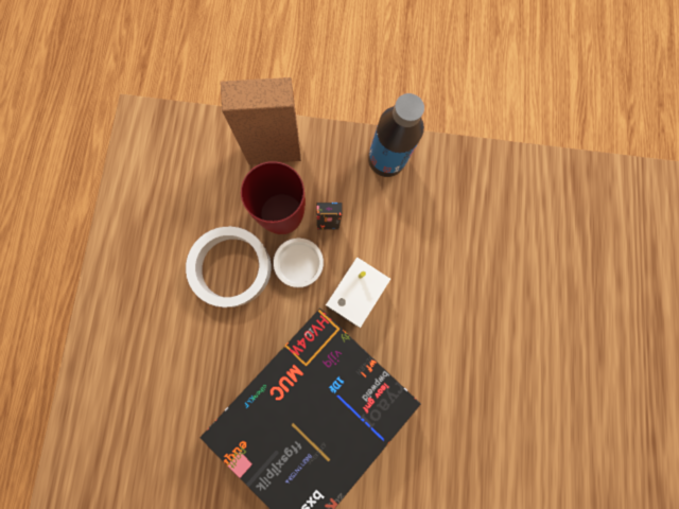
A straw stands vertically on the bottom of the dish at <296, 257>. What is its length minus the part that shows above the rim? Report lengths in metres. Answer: 0.011 m
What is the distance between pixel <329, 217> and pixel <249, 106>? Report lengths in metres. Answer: 0.140 m
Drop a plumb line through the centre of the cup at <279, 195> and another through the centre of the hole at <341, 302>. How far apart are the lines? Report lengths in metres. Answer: 0.137 m
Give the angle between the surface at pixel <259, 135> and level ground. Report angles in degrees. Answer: 90°
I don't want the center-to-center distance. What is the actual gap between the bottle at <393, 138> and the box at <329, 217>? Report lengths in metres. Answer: 0.082 m
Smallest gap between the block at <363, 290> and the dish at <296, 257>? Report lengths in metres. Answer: 0.027 m
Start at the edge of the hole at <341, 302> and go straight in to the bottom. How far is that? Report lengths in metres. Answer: 0.009 m
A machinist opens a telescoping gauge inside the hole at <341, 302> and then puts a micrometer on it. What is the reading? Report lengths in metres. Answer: 0.010 m
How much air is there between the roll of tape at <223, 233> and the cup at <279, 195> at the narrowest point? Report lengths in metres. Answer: 0.015 m
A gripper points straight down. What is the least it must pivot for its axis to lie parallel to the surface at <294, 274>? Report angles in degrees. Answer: 89°
